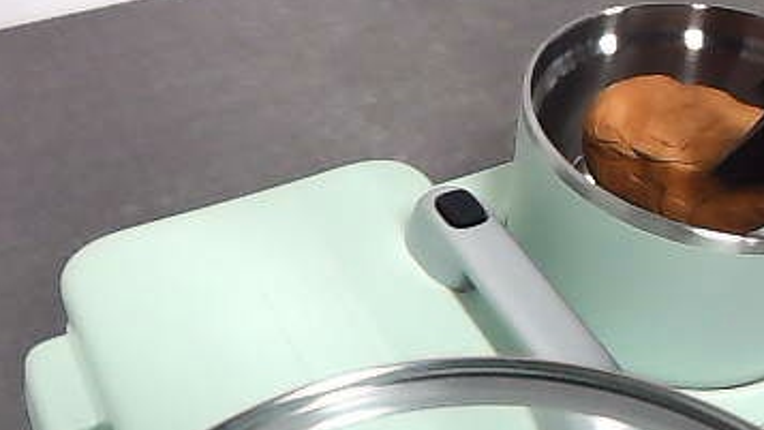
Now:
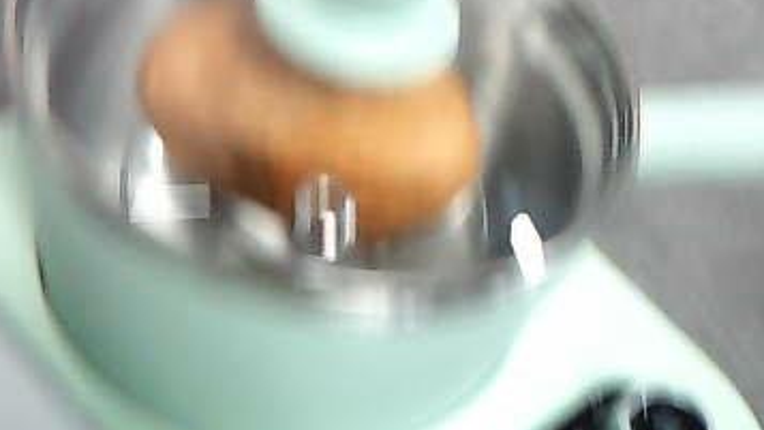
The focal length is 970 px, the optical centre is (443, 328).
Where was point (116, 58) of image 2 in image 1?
[570, 118]
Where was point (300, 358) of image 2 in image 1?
[683, 281]
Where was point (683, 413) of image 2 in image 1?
out of view
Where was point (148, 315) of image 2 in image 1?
[589, 253]
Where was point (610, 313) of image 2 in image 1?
out of view
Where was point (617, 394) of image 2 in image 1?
out of view
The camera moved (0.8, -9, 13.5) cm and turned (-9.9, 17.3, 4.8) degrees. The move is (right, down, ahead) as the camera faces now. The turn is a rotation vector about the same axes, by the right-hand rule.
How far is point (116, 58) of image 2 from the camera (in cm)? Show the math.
Match in image 1: (570, 118)
Lens distortion: small
Without the rotation = (570, 118) rotated by (9.9, -17.3, -4.8) degrees = (246, -68)
Shift in x = 246 − 116 = 130 px
Pixels from centre = 246 − 443 = -197 px
Depth = (focal length × move right − pixels from centre × move ahead) ÷ shift = (970 × 0.8 − (-197) × 13.5) ÷ 130 = (776 − (-2659.5)) ÷ 130 = 3435.5 ÷ 130 = 26.4 cm
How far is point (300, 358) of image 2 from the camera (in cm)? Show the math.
Match in image 1: (683, 281)
Lens distortion: small
Without the rotation = (683, 281) rotated by (9.9, -17.3, -4.8) degrees = (375, 105)
Shift in y = 105 − 358 = -253 px
Pixels from centre = 105 − 328 = -223 px
Depth = (focal length × move down − pixels from centre × move ahead) ÷ shift = (970 × (-9) − (-223) × 13.5) ÷ (-253) = (-8730 − (-3010.5)) ÷ (-253) = -5719.5 ÷ (-253) = 22.6 cm
